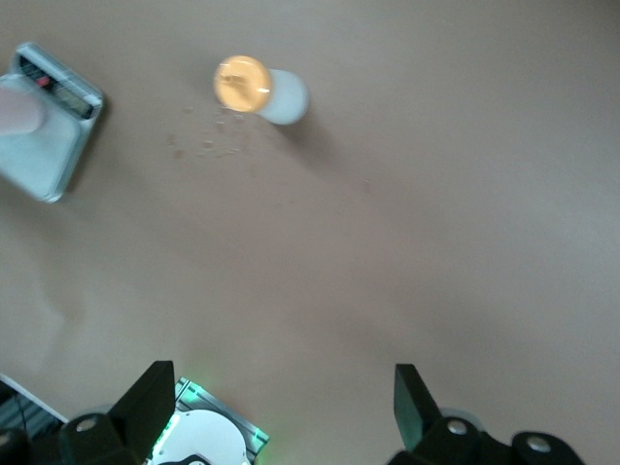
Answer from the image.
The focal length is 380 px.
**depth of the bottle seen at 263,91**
36.9 cm

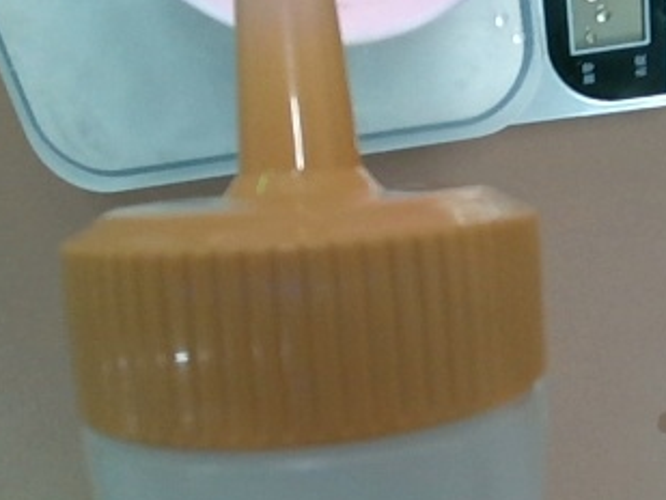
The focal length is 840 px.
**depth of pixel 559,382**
29.8 cm

